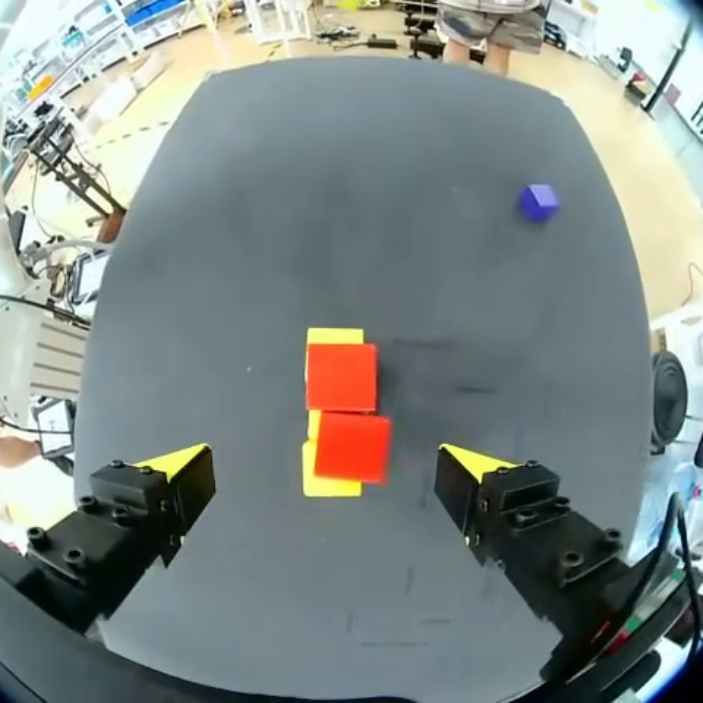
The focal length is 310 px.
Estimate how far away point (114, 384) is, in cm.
26.7
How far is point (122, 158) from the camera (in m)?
1.275
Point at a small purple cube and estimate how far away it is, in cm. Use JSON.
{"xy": [539, 204], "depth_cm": 24.5}
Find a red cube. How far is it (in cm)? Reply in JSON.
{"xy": [353, 443], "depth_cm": 12.8}
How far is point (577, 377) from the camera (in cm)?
23.2
